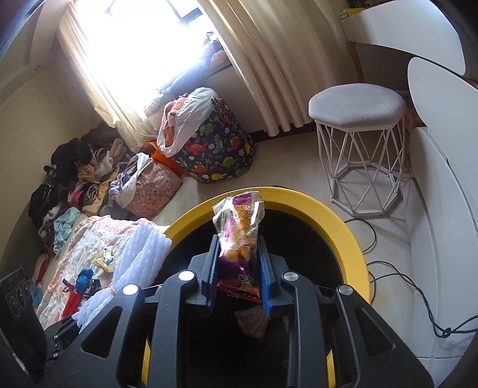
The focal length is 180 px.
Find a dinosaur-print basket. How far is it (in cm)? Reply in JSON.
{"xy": [220, 151], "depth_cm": 106.9}
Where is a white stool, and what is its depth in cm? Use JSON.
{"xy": [354, 108], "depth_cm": 39.6}
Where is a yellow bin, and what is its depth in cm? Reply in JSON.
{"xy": [291, 202], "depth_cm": 18.8}
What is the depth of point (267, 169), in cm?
112.4
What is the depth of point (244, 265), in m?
0.097
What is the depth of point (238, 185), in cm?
116.0
